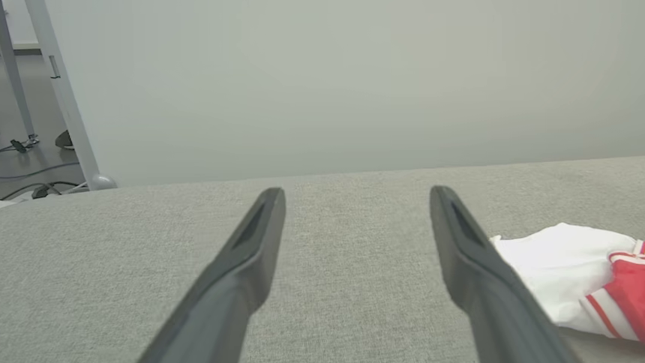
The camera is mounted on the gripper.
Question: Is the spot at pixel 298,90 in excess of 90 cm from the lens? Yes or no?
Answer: No

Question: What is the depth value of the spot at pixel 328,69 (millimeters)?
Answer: About 556 mm

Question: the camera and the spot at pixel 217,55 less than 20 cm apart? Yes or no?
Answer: No

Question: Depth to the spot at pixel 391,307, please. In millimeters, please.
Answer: About 245 mm

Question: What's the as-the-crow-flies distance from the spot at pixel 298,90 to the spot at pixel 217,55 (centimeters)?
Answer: About 12.7 cm

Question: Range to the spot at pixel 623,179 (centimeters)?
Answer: About 40.6 cm

